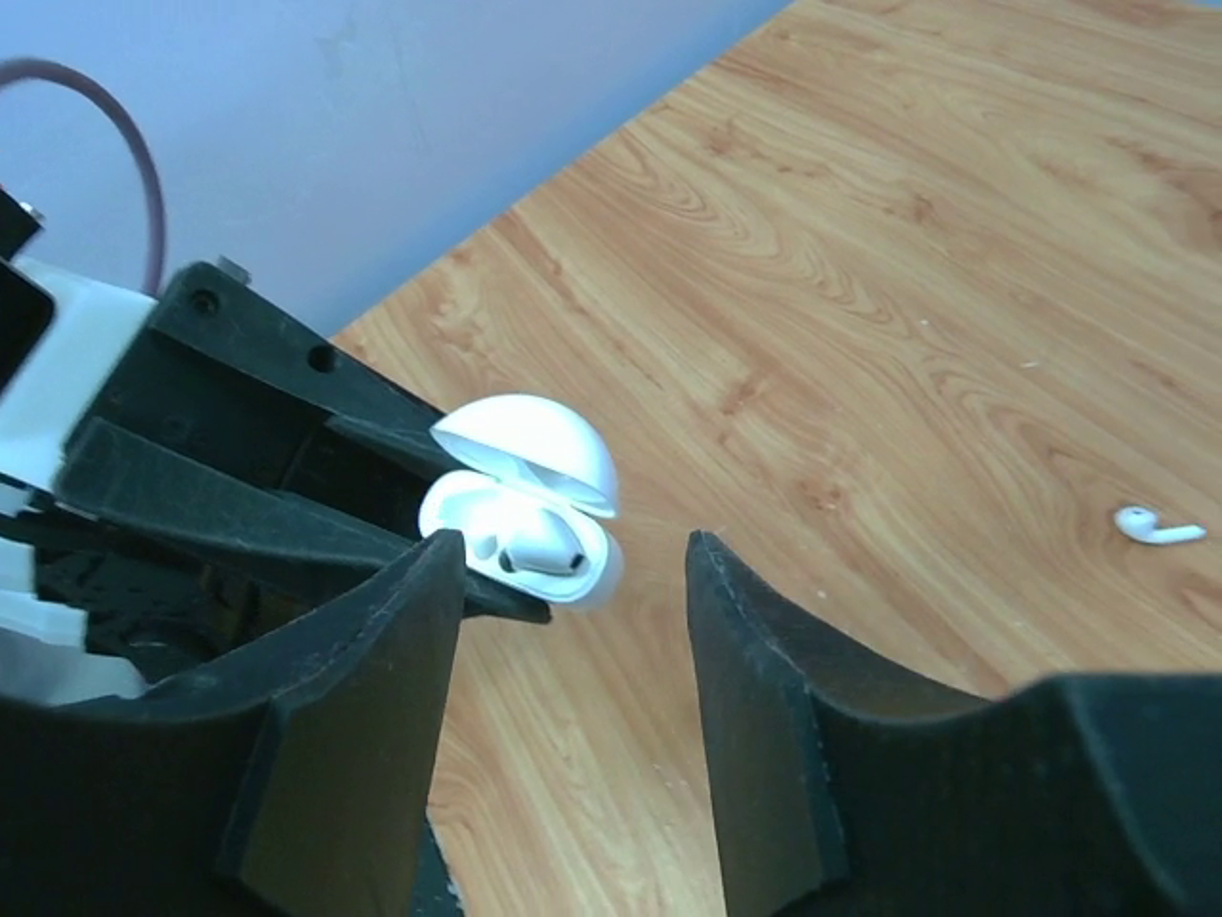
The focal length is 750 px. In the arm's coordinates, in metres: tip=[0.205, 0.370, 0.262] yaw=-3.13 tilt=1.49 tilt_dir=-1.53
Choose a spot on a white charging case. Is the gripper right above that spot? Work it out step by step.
White charging case: at (531, 453)
Where the gripper would land: (596, 580)
Error right in the image: about -0.007 m
Error up in the image: about 0.020 m
Image right, in the arm's axes = (cos(yaw), sin(yaw)) = (cos(-3.13), sin(-3.13)) = (-1.000, -0.012)
Image up, in the arm's axes = (-sin(yaw), cos(yaw)) = (0.012, -1.000)
Move = error right * image right + error up * image up = -0.007 * (-1.000, -0.012) + 0.020 * (0.012, -1.000) = (0.007, -0.020) m
Goal = tip + move = (0.205, 0.370) + (0.007, -0.020) = (0.212, 0.350) m
Length of the move = sqrt(0.007^2 + (-0.020)^2) = 0.021 m
Lined up (within 0.02 m)? 0.021 >= 0.02, so no
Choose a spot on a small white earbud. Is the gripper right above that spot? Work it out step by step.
Small white earbud: at (1135, 520)
Where the gripper would land: (596, 580)
Error right in the image: about 0.183 m
Error up in the image: about 0.102 m
Image right, in the arm's axes = (cos(yaw), sin(yaw)) = (cos(-3.13), sin(-3.13)) = (-1.000, -0.012)
Image up, in the arm's axes = (-sin(yaw), cos(yaw)) = (0.012, -1.000)
Move = error right * image right + error up * image up = 0.183 * (-1.000, -0.012) + 0.102 * (0.012, -1.000) = (-0.182, -0.104) m
Goal = tip + move = (0.205, 0.370) + (-0.182, -0.104) = (0.023, 0.266) m
Length of the move = sqrt((-0.182)^2 + (-0.104)^2) = 0.210 m
Lined up (within 0.02 m)? 0.210 >= 0.02, so no
